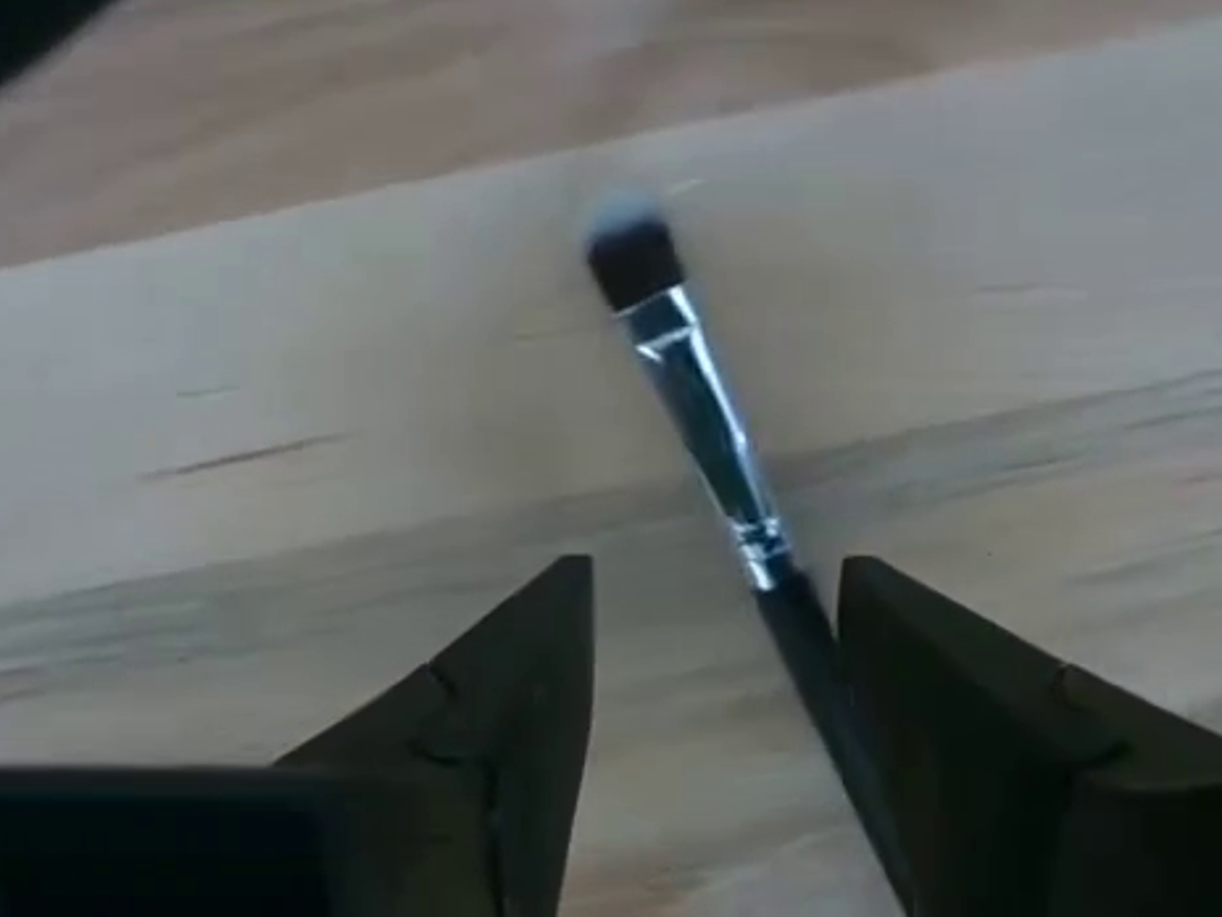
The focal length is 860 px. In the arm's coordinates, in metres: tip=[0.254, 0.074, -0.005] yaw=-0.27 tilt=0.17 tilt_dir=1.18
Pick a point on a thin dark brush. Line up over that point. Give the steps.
Thin dark brush: pixel (704, 430)
Where the gripper would land: (716, 572)
Offset right in the image ≈ -0.002 m
Offset up in the image ≈ 0.021 m
Image right, in the arm's axes = (cos(yaw), sin(yaw)) = (cos(-0.27), sin(-0.27)) = (0.964, -0.267)
Image up, in the arm's axes = (-sin(yaw), cos(yaw)) = (0.267, 0.964)
Move = offset right × image right + offset up × image up = -0.002 × (0.964, -0.267) + 0.021 × (0.267, 0.964) = (0.004, 0.021) m
New position = tip + move = (0.254, 0.074) + (0.004, 0.021) = (0.258, 0.095) m
Length of the move = √(0.004² + 0.021²) = 0.021 m
Already lined up (within 0.02 m)? 0.021 ≥ 0.02, so no
